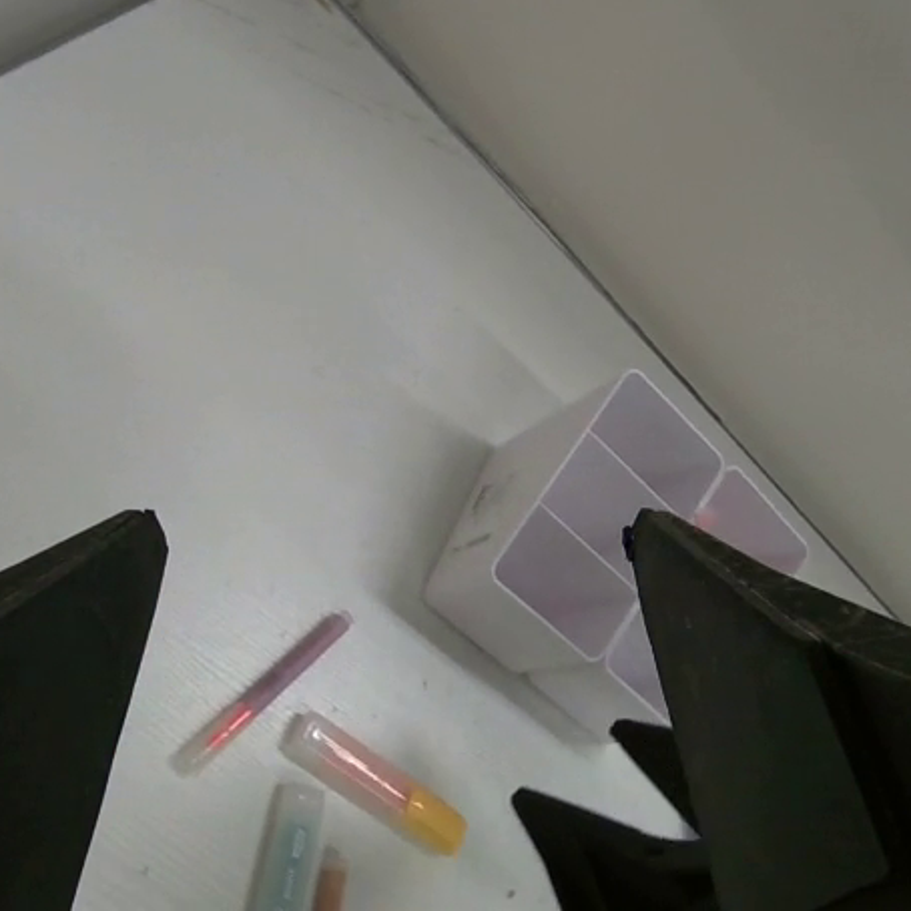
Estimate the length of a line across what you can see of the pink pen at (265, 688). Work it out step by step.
Actual size ≈ 12.0 cm
Opposite edges: (177, 770), (347, 613)
Size in the image = √((347 − 177)² + (770 − 613)²) = 231 px
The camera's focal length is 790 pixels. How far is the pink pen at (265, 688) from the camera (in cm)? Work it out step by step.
Distance from the camera = focal length × actual size ÷ size in the image = 790 × 12.0 ÷ 231 = 41.0 cm
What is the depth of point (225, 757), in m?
0.392
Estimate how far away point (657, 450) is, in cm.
51.7
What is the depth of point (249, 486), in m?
0.452
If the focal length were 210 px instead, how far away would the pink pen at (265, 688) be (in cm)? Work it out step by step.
Distance from the camera = focal length × actual size ÷ size in the image = 210 × 12.0 ÷ 231 = 10.9 cm
